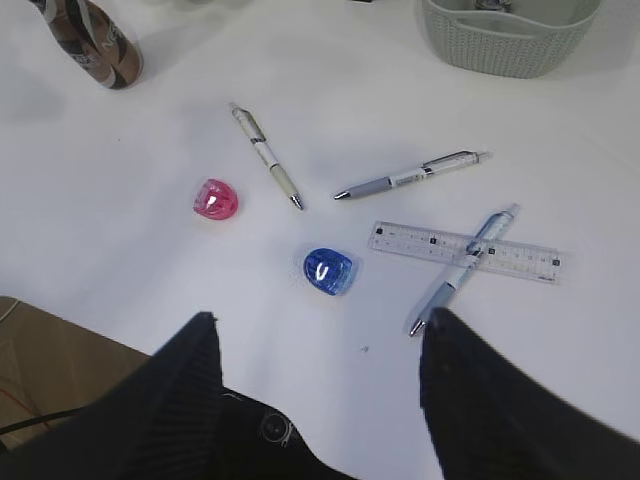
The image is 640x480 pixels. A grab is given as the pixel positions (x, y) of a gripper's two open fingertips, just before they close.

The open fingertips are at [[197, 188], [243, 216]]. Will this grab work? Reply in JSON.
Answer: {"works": true}

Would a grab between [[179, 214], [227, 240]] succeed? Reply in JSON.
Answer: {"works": false, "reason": "slips"}

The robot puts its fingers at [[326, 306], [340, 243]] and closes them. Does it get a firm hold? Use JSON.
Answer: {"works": true}

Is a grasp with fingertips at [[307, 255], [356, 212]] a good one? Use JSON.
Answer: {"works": false, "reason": "finger_hits_object"}

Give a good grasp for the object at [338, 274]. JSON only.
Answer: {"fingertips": [[303, 292], [354, 248]]}

